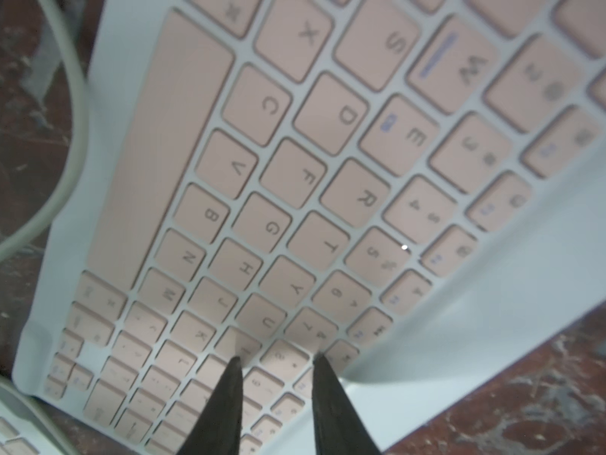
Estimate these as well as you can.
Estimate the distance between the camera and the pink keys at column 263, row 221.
Looks like 0.077 metres.
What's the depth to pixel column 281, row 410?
Approximately 0.106 metres.
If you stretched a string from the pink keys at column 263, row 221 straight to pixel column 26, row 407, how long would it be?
0.168 metres or so.
